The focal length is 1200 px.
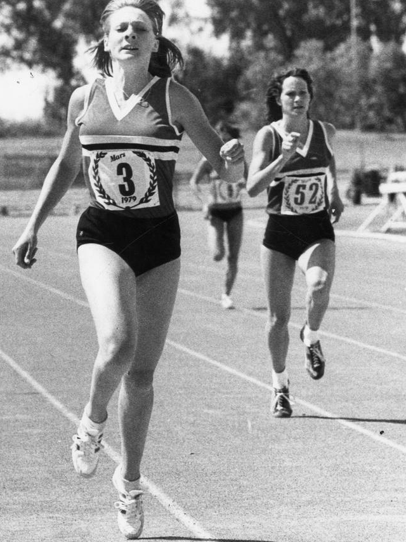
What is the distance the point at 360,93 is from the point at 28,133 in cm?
2123

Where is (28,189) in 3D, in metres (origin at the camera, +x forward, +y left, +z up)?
(52.54, 7.61, 3.56)

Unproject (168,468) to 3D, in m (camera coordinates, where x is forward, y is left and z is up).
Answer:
(6.09, 0.18, -1.00)

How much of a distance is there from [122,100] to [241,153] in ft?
1.77

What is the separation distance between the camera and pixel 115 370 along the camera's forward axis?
4.60 metres

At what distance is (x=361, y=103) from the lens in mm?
76003

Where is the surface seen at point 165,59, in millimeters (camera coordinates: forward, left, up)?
(5052, 156, 889)

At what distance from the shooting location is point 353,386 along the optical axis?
8553mm

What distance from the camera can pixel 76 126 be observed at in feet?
16.2

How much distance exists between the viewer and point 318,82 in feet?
217

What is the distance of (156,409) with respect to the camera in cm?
778

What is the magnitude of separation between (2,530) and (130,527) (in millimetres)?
543

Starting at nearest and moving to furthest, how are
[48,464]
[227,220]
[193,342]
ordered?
1. [48,464]
2. [193,342]
3. [227,220]

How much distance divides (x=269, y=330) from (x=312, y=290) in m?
0.38

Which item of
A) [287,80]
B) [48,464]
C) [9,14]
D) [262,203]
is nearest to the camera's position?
[48,464]

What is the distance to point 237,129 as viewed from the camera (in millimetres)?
12931

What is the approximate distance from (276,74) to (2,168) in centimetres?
4822

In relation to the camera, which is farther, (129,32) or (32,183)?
(32,183)

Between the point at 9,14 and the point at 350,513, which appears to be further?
the point at 9,14

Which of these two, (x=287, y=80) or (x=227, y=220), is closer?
(x=287, y=80)

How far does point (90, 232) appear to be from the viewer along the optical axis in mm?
4895

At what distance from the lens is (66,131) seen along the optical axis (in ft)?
16.5

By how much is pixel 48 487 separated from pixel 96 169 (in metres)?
1.68
